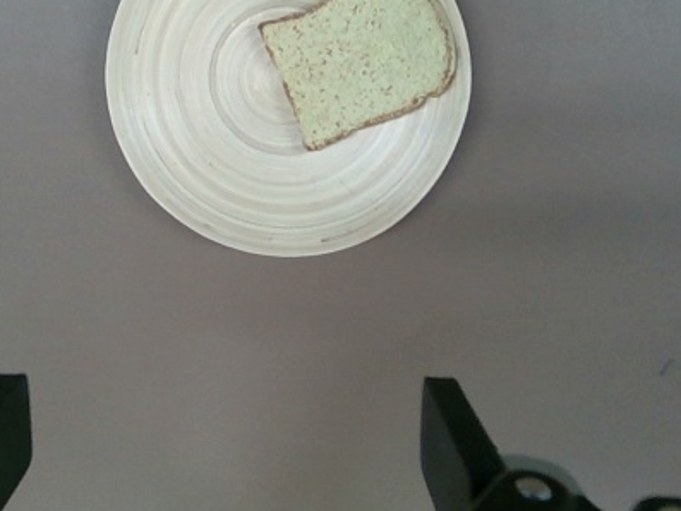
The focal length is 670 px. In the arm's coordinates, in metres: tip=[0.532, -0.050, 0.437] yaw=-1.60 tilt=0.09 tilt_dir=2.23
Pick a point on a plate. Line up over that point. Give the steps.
Plate: at (196, 90)
Where the gripper would land: (289, 166)
Error right in the image ≈ -0.080 m
Error up in the image ≈ 0.068 m
Image right, in the arm's axes = (cos(yaw), sin(yaw)) = (cos(-1.60), sin(-1.60)) = (-0.029, -1.000)
Image up, in the arm's axes = (-sin(yaw), cos(yaw)) = (1.000, -0.029)
Move = error right * image right + error up * image up = -0.080 * (-0.029, -1.000) + 0.068 * (1.000, -0.029) = (0.070, 0.078) m
Target = tip + move = (0.532, -0.050) + (0.070, 0.078) = (0.602, 0.028) m
Distance to move = sqrt(0.070^2 + 0.078^2) = 0.105 m
Already lined up (within 0.02 m)? 0.105 >= 0.02, so no
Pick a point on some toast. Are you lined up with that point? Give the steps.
Toast: at (364, 59)
Where the gripper would land: (289, 166)
Error right in the image ≈ 0.063 m
Error up in the image ≈ 0.092 m
Image right, in the arm's axes = (cos(yaw), sin(yaw)) = (cos(-1.60), sin(-1.60)) = (-0.029, -1.000)
Image up, in the arm's axes = (-sin(yaw), cos(yaw)) = (1.000, -0.029)
Move = error right * image right + error up * image up = 0.063 * (-0.029, -1.000) + 0.092 * (1.000, -0.029) = (0.090, -0.066) m
Target = tip + move = (0.532, -0.050) + (0.090, -0.066) = (0.622, -0.116) m
Distance to move = sqrt(0.090^2 + (-0.066)^2) = 0.112 m
Lined up (within 0.02 m)? 0.112 >= 0.02, so no
